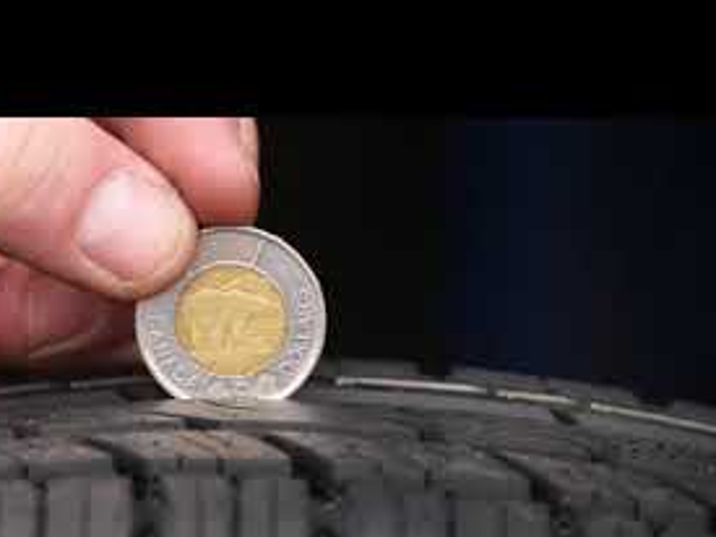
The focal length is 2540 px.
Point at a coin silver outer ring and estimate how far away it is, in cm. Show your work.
Position in the image: (225, 381)
Endpoints: (147, 361), (324, 295)
Apparent span = sqrt((324 - 147)^2 + (361 - 295)^2) = 189 px
Real span: about 2.8 cm
Depth = focal length * real span / apparent span = 2540 * 2.8 / 189 = 37.6 cm
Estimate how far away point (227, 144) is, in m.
0.407
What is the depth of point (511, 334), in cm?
54.7
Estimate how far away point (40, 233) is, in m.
0.384
